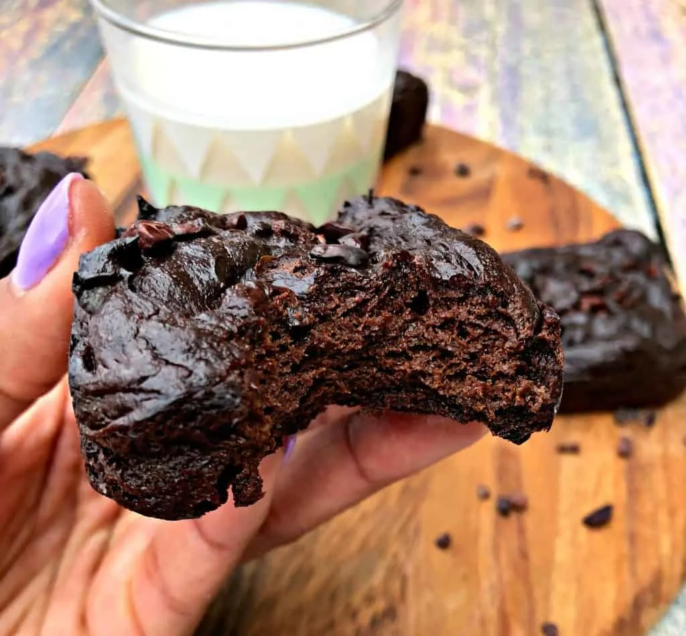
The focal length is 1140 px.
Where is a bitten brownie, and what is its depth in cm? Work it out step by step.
Location: (289, 343)
Endpoints: (69, 374), (549, 309)
Size in the image = √((549 − 69)² + (374 − 309)²) = 484 px
Actual size ≈ 7.3 cm
Depth = focal length × actual size / size in the image = 1140 × 7.3 / 484 = 17.2 cm
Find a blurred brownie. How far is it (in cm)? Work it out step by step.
Location: (406, 113)
Endpoints: (397, 153), (415, 75)
Size in the image = √((415 − 397)² + (153 − 75)²) = 80 px
Actual size ≈ 2.4 cm
Depth = focal length × actual size / size in the image = 1140 × 2.4 / 80 = 34.2 cm
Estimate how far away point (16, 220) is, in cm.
26.1
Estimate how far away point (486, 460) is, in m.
0.259
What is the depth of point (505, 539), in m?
0.244
